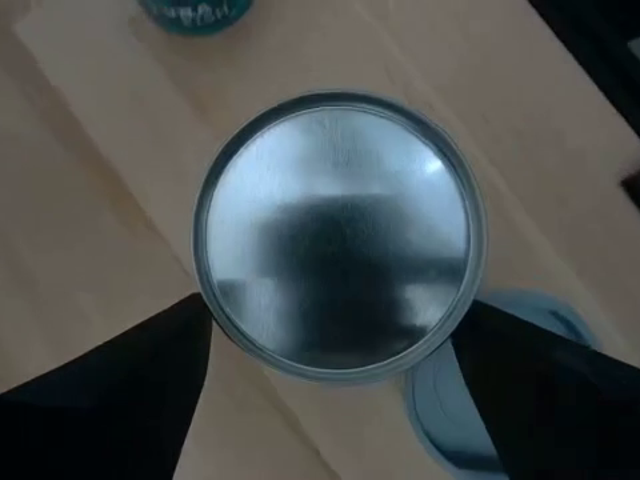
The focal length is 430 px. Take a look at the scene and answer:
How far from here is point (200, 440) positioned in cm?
19.0

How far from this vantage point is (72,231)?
0.197m

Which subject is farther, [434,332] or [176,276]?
[176,276]

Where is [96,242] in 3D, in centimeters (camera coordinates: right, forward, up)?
(-10.4, 19.6, -0.1)

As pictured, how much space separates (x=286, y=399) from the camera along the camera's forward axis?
19.0cm

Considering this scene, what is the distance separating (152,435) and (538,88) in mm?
200

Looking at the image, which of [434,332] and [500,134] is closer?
[434,332]

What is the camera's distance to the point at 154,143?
19.7 centimetres

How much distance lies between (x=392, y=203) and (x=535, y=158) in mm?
130

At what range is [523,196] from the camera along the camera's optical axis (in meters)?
0.192

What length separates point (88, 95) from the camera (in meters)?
0.199

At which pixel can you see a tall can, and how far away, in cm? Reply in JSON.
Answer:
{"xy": [338, 236], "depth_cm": 9.3}

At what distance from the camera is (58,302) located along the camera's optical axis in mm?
195

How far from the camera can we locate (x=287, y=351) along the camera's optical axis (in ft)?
0.300

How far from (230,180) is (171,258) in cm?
11.1

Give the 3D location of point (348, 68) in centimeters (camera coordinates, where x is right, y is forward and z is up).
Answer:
(1.3, 19.6, 7.7)

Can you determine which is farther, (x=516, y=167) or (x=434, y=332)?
(x=516, y=167)

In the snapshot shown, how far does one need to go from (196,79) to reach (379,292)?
15.3 centimetres
